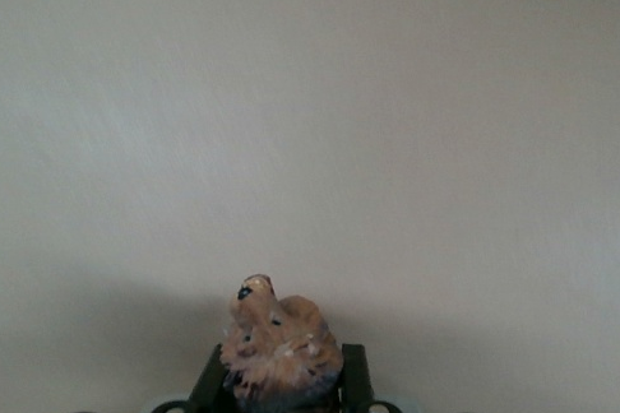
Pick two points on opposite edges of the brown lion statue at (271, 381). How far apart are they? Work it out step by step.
Real span: about 3.0 cm
Edges: (223, 381), (337, 381)
Apparent span = 337 - 223 = 114 px
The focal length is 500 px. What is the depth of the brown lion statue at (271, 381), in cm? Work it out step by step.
Distance = focal length * real span / apparent span = 500 * 3.0 / 114 = 13.2 cm
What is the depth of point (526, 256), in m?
0.222
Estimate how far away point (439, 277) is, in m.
0.216
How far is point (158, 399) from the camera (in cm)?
19.5
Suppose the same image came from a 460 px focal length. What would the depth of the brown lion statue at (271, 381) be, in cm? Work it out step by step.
Distance = focal length * real span / apparent span = 460 * 3.0 / 114 = 12.1 cm
